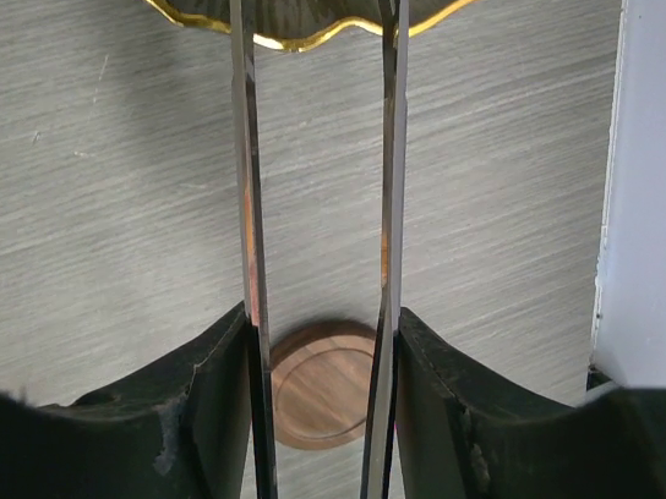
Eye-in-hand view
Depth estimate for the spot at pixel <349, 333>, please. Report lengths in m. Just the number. 0.27
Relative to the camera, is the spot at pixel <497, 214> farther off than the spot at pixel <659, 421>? Yes
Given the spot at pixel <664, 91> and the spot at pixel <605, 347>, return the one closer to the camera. spot at pixel <664, 91>
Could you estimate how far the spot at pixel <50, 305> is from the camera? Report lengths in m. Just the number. 0.23
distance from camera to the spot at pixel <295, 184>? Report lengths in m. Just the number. 0.24
